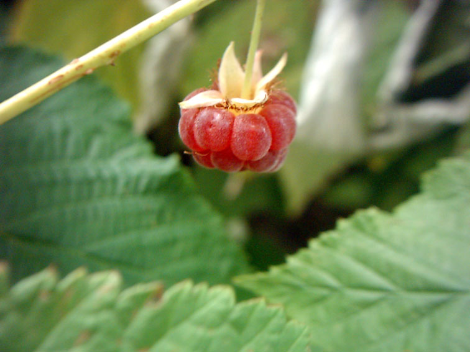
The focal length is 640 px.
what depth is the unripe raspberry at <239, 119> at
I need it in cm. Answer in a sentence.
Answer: Seen from the camera, the unripe raspberry at <239, 119> lies at a depth of 7.4 cm.
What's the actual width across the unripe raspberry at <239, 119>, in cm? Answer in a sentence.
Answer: Measured across, the unripe raspberry at <239, 119> comes to 1.4 cm.
